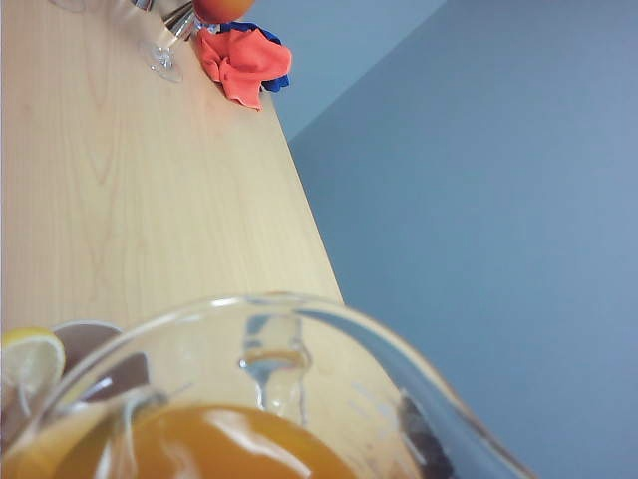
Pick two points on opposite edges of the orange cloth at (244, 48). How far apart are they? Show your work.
True span ~ 11.1 cm
Endpoints: (222, 84), (257, 29)
Span in pixels = sqrt((257 - 222)**2 + (84 - 29)**2) = 65 px
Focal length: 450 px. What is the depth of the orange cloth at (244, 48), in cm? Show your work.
Depth = focal length * true span / span in pixels = 450 * 11.1 / 65 = 76.8 cm
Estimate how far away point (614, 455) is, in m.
1.290
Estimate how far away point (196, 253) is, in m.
0.503
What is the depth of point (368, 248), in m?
2.060
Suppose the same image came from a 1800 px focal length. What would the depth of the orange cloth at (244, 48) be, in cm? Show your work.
Depth = focal length * true span / span in pixels = 1800 * 11.1 / 65 = 307.4 cm
